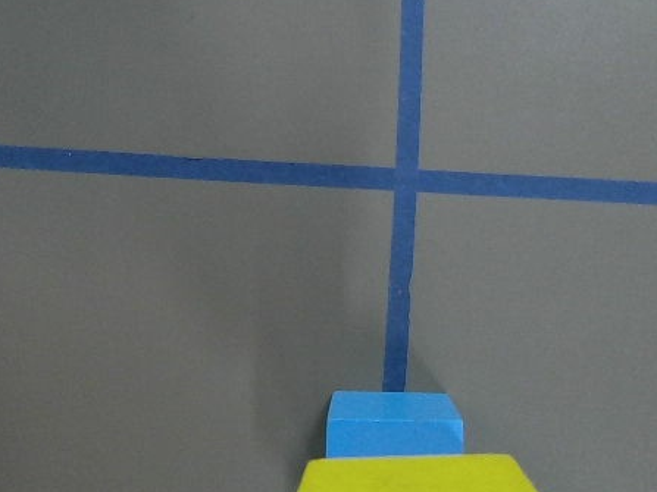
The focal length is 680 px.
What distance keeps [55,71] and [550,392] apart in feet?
0.839

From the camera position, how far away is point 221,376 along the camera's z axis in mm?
297

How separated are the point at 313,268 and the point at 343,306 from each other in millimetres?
21

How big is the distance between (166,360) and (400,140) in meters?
0.138

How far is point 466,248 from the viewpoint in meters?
0.291

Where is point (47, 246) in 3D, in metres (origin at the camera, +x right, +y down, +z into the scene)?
(-0.121, 0.000, 0.303)

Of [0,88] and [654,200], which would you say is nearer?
[654,200]

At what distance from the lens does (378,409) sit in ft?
0.845

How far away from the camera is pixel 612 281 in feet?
0.939

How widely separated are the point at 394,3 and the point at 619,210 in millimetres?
132

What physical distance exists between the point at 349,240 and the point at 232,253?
50 millimetres

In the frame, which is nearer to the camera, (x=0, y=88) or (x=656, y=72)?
(x=656, y=72)

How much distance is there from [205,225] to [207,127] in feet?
0.141

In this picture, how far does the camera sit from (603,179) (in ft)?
0.940

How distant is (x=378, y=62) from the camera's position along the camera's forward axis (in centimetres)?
29.3

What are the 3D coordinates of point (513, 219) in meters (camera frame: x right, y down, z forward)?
(0.080, -0.011, 0.289)

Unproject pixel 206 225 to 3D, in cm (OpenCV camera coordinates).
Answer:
(-5.3, -0.9, 29.8)

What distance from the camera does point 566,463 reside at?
0.287 meters

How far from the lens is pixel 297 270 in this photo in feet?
0.970

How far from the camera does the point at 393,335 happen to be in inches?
11.51
